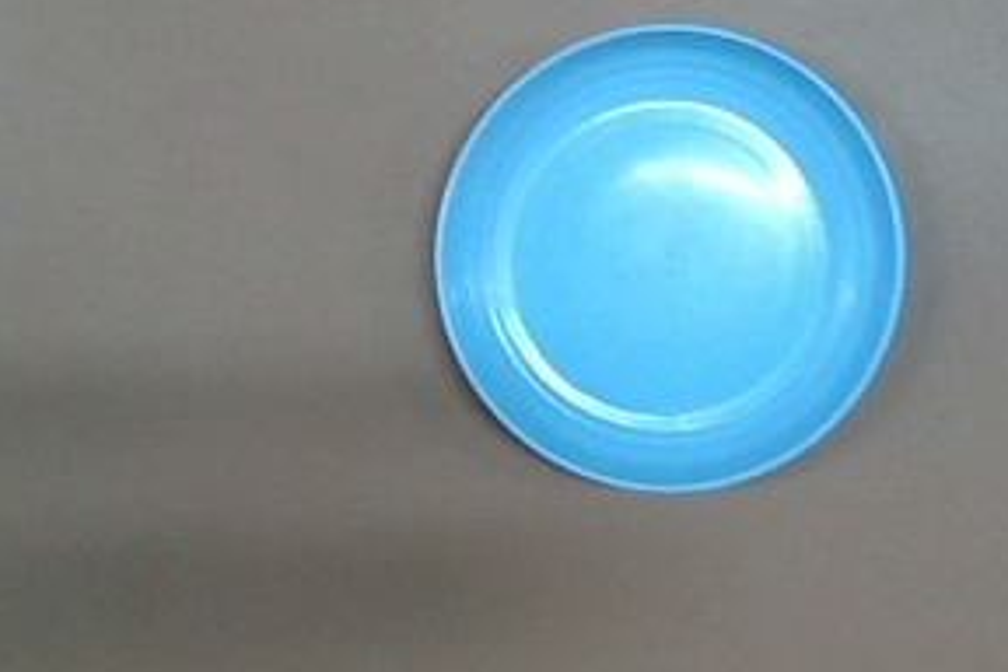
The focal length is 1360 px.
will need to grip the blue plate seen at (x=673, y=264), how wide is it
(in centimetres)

Around 19.8cm

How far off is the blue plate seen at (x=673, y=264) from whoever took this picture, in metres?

Around 0.591m

